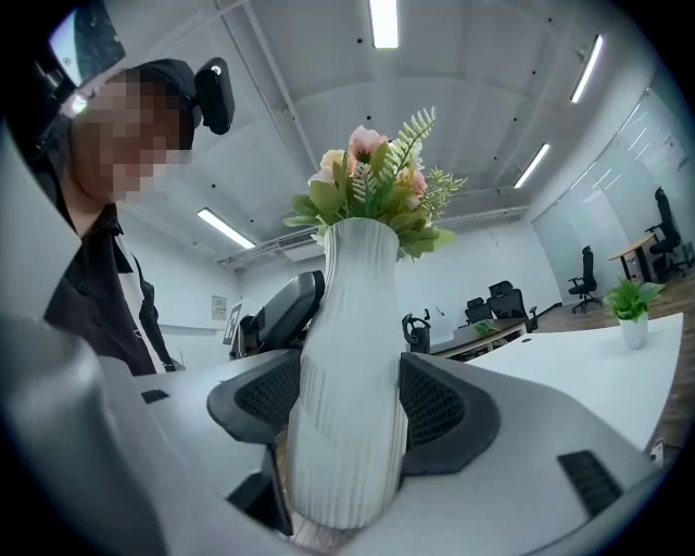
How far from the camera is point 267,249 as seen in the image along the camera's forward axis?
288.0cm

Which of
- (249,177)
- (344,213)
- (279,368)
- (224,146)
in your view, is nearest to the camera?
(279,368)

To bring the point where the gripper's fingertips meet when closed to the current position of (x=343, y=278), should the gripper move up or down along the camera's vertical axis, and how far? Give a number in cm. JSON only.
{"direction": "up", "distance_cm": 5.0}

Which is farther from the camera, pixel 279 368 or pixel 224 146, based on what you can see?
pixel 224 146

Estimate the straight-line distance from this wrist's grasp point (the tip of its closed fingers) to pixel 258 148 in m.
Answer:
2.445

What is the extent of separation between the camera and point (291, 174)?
206.9cm

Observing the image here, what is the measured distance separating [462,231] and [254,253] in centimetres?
412.5

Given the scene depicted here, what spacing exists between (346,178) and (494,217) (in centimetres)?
430.6

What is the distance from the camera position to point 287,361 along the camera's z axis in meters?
0.075

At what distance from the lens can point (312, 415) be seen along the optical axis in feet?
0.235

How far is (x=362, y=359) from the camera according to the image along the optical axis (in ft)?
0.273

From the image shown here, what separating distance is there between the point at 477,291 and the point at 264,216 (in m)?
4.038

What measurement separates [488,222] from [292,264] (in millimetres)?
4234

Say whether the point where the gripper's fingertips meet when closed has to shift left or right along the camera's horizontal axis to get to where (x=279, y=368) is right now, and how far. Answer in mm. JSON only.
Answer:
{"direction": "left", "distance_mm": 26}

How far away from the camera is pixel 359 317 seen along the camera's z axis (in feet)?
0.308

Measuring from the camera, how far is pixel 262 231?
277.0 cm

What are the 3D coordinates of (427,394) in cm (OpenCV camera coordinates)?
(3.5, 5.4, 6.0)

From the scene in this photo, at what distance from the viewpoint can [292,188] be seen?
7.467ft

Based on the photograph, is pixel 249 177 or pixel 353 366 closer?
pixel 353 366

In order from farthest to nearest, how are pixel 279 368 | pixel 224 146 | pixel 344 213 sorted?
1. pixel 224 146
2. pixel 344 213
3. pixel 279 368

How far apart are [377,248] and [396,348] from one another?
64 mm

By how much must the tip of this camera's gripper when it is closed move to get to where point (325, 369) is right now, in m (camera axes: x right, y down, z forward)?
(-0.006, -0.001, -0.025)

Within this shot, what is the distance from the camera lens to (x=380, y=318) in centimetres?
9.5

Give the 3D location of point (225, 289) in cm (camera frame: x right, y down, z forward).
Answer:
(-258.8, 31.4, 295.7)

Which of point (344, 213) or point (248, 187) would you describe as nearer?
point (344, 213)

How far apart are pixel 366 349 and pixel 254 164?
8.364 feet

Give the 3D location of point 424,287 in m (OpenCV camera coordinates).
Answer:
(1.352, 0.232, 2.812)
